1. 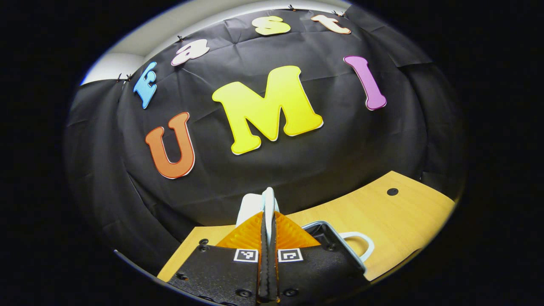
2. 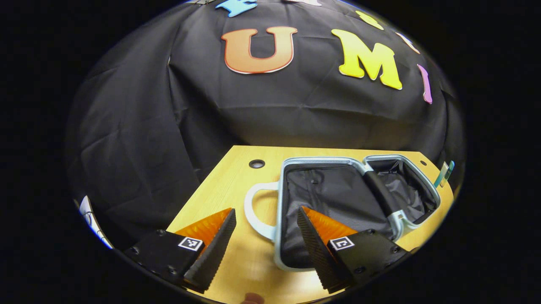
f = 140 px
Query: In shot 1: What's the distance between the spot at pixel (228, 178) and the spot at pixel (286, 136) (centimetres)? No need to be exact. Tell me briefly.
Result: roughly 27 cm
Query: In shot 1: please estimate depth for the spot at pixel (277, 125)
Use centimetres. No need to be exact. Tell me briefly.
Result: 43 cm or so.
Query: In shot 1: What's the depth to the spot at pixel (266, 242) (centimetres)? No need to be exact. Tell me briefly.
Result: Depth: 8 cm.
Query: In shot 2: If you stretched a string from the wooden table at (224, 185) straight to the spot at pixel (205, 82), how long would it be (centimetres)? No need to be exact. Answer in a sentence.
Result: It comes to 43 cm.
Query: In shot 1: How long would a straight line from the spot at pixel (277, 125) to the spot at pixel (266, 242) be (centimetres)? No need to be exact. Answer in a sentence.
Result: They're about 39 cm apart.
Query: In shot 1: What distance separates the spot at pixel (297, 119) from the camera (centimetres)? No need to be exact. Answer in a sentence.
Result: I'd estimate 42 cm.
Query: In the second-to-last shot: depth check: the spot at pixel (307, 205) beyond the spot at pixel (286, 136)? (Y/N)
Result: Y.
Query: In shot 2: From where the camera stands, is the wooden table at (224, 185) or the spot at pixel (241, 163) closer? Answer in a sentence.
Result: The closer one is the wooden table at (224, 185).
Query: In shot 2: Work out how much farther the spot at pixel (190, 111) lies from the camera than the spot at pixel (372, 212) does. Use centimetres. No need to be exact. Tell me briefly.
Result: Roughly 30 cm farther from the camera.
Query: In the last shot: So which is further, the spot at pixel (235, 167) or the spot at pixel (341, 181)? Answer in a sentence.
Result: The spot at pixel (235, 167) lies farther out.
